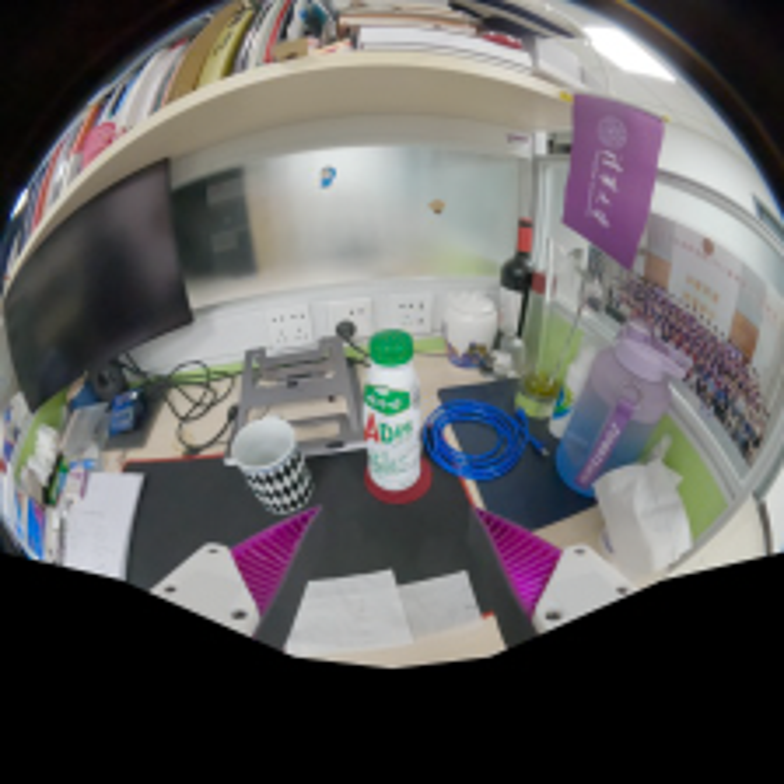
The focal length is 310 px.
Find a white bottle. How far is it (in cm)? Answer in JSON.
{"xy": [393, 414], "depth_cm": 28.7}
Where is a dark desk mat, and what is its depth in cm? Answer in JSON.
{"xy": [393, 533], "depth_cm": 32.0}
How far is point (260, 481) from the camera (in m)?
0.296
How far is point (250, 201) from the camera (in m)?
0.412
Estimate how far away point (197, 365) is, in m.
0.552
